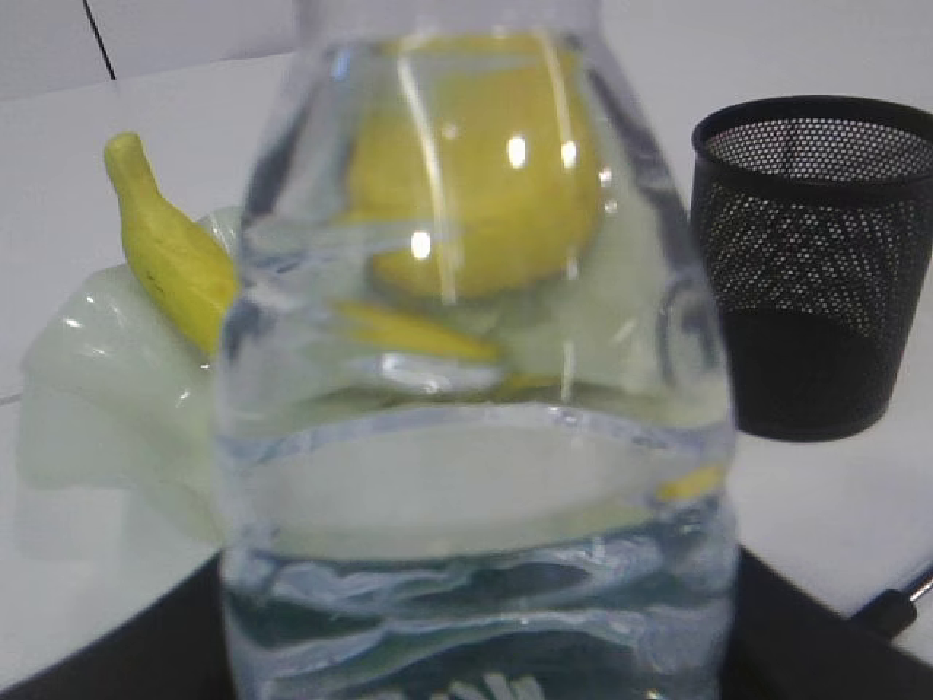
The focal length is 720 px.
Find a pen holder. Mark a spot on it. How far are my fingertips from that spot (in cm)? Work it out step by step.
Where the fingertips would meet: at (480, 515), depth ≈ 12.0 cm
Pen holder: at (818, 263), depth ≈ 23.9 cm
Ahead = object depth − fingertip depth = 23.9 − 12.0 = 11.9 cm
Right of the fingertips ≈ 11.4 cm
Down from the fingertips ≈ -5.3 cm
Straight-line distance = √(ahead² + right² + down²) = √(11.9² + 11.4² + (-5.3)²) = 17.3 cm
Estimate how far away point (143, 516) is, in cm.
27.0
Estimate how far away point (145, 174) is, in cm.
29.8
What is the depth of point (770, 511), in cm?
24.3
